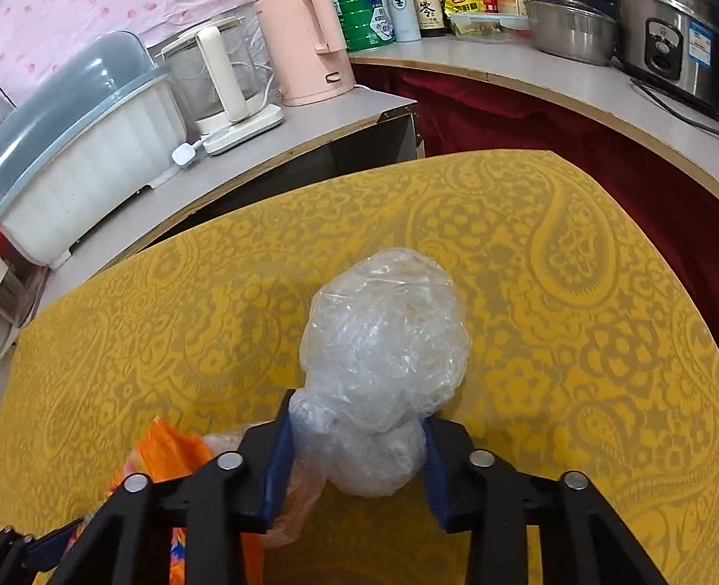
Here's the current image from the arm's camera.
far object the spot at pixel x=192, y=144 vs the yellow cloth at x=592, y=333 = the spot at pixel x=192, y=144
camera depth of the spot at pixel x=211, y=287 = 0.194 m
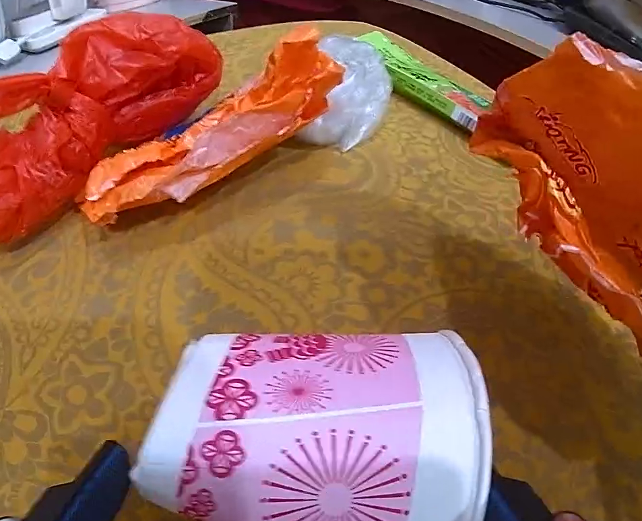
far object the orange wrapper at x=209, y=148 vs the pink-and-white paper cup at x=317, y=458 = the orange wrapper
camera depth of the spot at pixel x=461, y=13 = 0.438 m
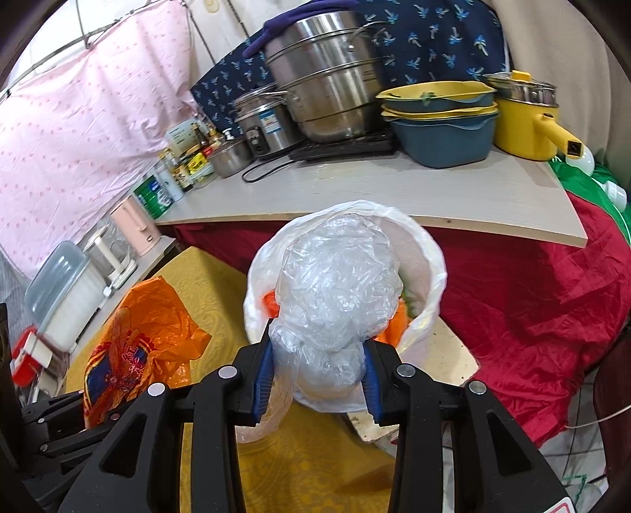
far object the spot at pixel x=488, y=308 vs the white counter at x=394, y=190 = the spot at pixel x=488, y=308
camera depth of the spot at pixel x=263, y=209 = 0.489 m
